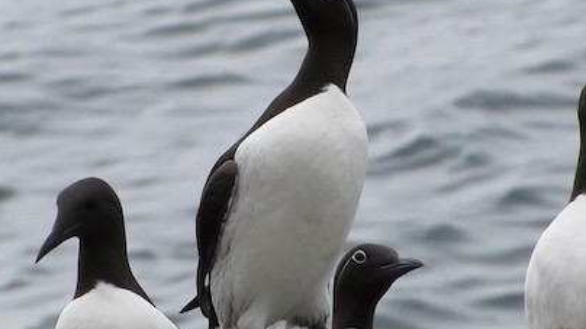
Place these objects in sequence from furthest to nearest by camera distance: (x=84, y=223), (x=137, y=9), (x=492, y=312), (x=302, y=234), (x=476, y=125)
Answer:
(x=137, y=9) → (x=476, y=125) → (x=492, y=312) → (x=84, y=223) → (x=302, y=234)

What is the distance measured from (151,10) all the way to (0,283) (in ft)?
34.6

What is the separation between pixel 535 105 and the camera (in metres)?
33.3

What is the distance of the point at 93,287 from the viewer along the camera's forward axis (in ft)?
55.7

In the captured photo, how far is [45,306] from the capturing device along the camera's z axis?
2856 cm

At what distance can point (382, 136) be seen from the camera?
32.4m

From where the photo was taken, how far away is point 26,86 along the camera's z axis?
36412 mm

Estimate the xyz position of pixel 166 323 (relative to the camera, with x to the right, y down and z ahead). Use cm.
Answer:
(-52, 66, 1664)

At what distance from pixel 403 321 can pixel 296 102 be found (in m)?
13.4

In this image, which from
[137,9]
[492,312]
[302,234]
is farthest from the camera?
[137,9]

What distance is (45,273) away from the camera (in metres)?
29.7

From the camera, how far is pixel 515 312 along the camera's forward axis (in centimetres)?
2743

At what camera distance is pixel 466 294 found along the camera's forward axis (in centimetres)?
2795

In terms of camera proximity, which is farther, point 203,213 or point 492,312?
point 492,312

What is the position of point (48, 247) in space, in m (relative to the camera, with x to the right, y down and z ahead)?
(-1.02, 0.34, 16.78)

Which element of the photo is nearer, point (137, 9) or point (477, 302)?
point (477, 302)

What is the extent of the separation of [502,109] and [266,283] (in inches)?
755

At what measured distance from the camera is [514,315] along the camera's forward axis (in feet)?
89.7

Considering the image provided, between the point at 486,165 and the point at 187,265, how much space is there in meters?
3.32

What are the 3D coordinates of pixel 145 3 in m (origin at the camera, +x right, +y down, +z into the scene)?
(-1.47, -1.60, 40.13)

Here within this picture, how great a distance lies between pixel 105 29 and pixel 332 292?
74.1 feet

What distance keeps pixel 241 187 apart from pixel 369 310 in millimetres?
2286

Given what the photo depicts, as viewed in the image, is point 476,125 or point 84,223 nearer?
point 84,223
